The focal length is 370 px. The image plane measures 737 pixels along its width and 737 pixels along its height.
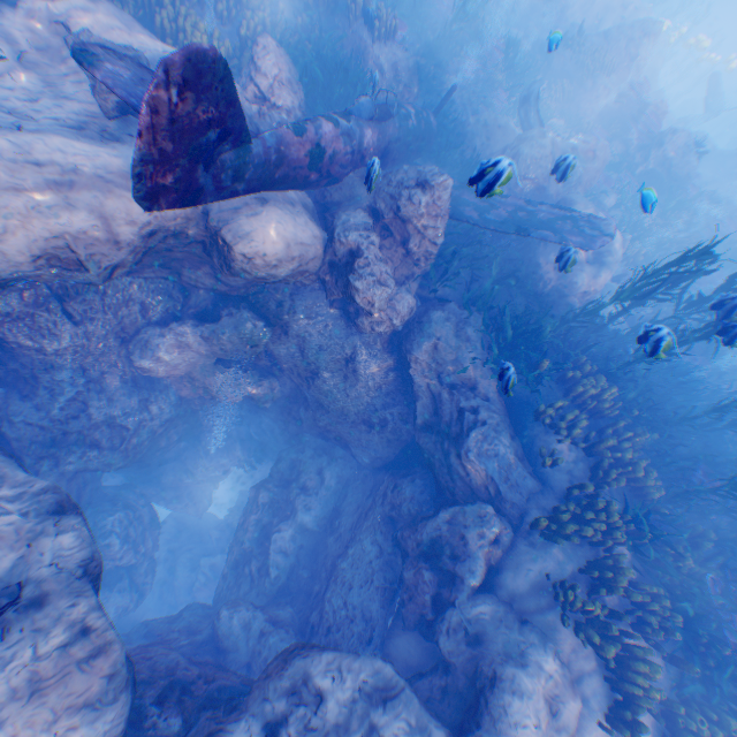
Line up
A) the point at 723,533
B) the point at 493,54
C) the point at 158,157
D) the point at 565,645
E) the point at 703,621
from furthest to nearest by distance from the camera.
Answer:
1. the point at 493,54
2. the point at 723,533
3. the point at 703,621
4. the point at 565,645
5. the point at 158,157

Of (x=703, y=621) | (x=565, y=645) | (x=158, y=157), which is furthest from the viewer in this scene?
(x=703, y=621)

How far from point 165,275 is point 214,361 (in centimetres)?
225

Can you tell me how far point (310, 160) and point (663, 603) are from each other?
1081 cm

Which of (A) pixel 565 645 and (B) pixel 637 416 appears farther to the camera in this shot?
(B) pixel 637 416

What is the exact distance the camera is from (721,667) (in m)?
7.26

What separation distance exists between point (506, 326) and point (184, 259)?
24.6ft

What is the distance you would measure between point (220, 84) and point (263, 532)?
10.9m

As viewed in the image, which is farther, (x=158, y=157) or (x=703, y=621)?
(x=703, y=621)

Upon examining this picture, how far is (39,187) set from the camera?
5398mm

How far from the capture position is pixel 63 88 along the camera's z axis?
666cm

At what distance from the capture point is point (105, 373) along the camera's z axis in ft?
27.8

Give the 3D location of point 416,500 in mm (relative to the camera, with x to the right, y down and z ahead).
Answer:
(1169, 3226, 9016)

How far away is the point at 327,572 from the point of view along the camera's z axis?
9.81 m

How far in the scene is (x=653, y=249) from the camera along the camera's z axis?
16172mm

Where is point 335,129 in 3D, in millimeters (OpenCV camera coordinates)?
(-638, -4645, 7164)

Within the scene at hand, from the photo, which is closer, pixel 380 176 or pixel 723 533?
pixel 380 176

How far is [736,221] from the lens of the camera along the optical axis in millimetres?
19016

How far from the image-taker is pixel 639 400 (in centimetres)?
1011

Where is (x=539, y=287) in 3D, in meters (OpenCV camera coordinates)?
(5.27, -2.50, 11.35)

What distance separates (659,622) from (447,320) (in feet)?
24.3

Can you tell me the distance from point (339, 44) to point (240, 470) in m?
21.0

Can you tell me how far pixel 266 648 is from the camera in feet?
26.5
